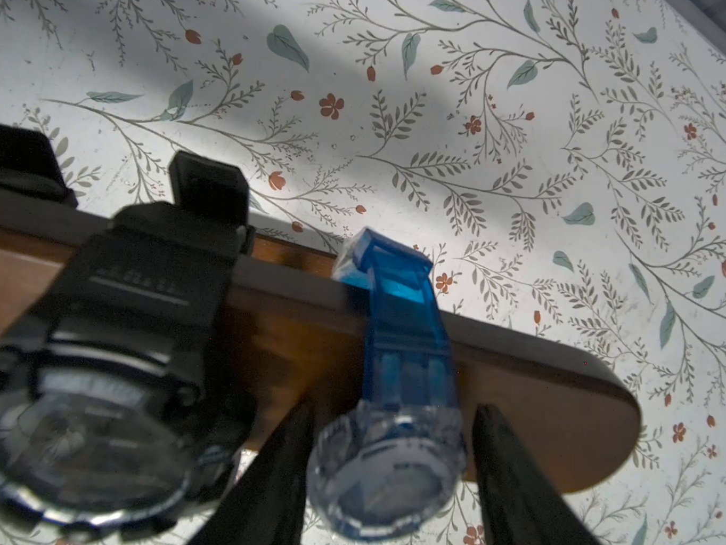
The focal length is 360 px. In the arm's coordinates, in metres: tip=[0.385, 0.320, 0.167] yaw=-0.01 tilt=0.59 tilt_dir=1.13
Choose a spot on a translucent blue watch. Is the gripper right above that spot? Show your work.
Translucent blue watch: pixel (386, 466)
Spot straight below the gripper: (399, 426)
Gap right in the picture ~ -0.007 m
Gap up in the picture ~ 0.000 m
Picture right, in the arm's axes = (cos(yaw), sin(yaw)) = (cos(-0.01), sin(-0.01)) = (1.000, -0.010)
Picture up, in the arm's axes = (-sin(yaw), cos(yaw)) = (0.010, 1.000)
Move = gap right * picture right + gap up * picture up = -0.007 * (1.000, -0.010) + 0.000 * (0.010, 1.000) = (-0.007, 0.000) m
Goal = tip + move = (0.385, 0.320) + (-0.007, 0.000) = (0.378, 0.320) m
Length of the move = sqrt((-0.007)**2 + 0.000**2) = 0.007 m
Lined up (within 0.02 m)? 0.007 < 0.02, so yes
